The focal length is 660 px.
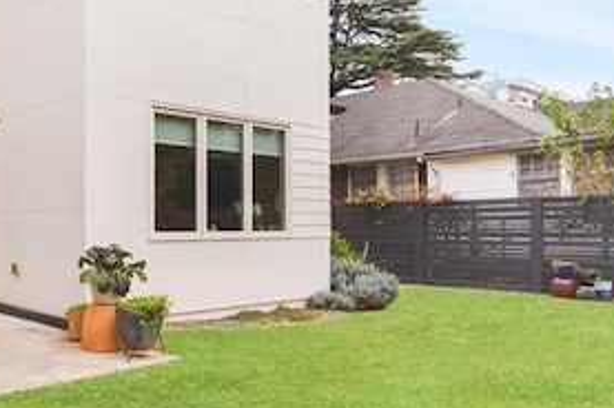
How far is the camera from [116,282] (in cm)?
632

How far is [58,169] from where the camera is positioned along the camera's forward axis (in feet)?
24.0

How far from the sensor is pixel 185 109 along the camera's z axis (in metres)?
8.20

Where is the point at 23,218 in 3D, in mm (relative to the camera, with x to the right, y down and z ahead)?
(-3586, 180, 7833)

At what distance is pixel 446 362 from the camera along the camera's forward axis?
6530 mm

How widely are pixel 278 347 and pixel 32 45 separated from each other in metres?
4.80

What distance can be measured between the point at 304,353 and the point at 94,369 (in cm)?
209

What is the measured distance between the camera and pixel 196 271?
822 centimetres

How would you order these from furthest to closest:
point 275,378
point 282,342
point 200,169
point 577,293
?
point 577,293 > point 200,169 > point 282,342 > point 275,378

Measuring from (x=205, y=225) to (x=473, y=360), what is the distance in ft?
11.4

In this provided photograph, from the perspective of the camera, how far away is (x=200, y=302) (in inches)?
325

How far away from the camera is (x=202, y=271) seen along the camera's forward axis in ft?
27.3

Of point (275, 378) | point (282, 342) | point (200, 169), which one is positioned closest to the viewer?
point (275, 378)

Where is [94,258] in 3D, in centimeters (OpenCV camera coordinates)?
(-215, 55, 641)

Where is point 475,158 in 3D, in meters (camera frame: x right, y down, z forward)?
(3.91, -1.10, 17.64)

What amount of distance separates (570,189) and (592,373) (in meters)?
10.7

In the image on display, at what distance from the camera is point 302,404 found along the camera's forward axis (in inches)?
189

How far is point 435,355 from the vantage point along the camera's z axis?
22.4ft

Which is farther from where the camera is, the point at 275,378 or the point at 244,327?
the point at 244,327

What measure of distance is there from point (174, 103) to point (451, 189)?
1123 cm

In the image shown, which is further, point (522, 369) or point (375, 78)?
point (375, 78)

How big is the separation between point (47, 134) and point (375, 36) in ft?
69.5

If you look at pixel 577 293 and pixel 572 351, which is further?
pixel 577 293
